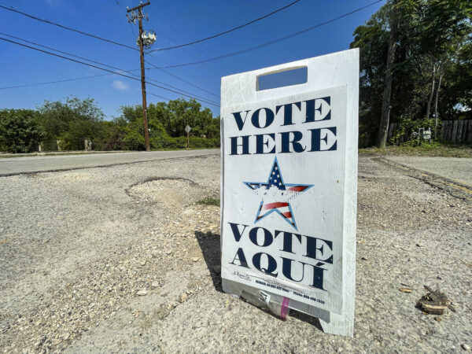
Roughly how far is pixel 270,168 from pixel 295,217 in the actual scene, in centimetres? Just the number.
21.7

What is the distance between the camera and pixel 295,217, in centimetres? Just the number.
98.5

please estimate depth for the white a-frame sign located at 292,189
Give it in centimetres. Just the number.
97.8

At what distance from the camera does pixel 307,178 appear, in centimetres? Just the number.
94.2

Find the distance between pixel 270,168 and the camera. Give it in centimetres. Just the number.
101.8

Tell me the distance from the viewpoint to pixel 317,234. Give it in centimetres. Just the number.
94.7

